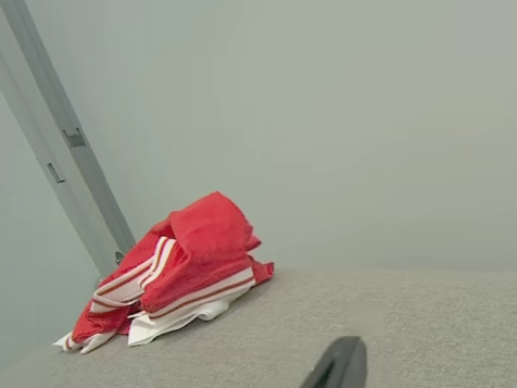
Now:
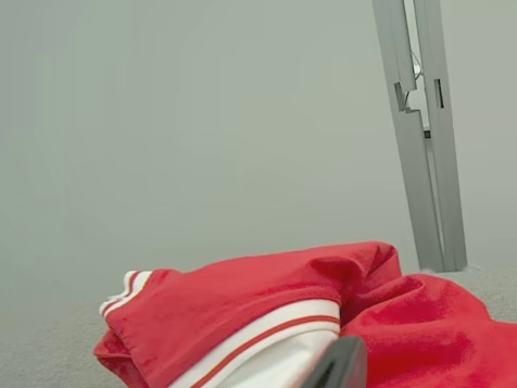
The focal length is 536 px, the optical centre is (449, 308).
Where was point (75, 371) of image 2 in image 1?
[289, 351]
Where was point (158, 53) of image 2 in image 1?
[360, 26]
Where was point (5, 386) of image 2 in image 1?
[226, 359]
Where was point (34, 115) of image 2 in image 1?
[243, 88]
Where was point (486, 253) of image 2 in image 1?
out of view
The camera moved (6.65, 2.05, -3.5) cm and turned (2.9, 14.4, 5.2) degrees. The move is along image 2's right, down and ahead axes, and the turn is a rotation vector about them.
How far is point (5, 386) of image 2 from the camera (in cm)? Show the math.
Same point in image 1: (226, 359)
Lens distortion: too large to triangulate
Depth by eye: about 38.8 cm
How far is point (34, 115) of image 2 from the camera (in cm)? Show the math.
Same point in image 1: (243, 88)
Lens distortion: too large to triangulate
Depth by eye: about 77.1 cm
